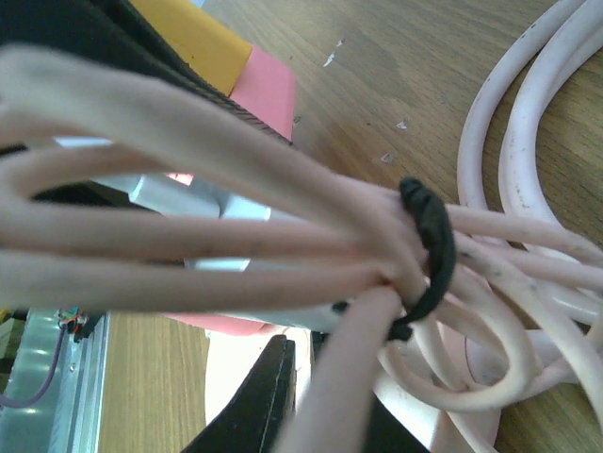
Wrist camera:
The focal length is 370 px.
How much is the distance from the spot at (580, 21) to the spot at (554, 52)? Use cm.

About 1.1 centimeters.

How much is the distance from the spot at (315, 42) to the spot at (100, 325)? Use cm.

About 35.0 centimeters.

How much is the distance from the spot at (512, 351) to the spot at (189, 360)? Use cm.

About 19.0 centimeters.

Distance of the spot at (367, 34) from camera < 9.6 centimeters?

No

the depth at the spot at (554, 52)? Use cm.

10.3 centimeters.

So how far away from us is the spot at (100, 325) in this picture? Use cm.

Roughly 38.8 centimeters.

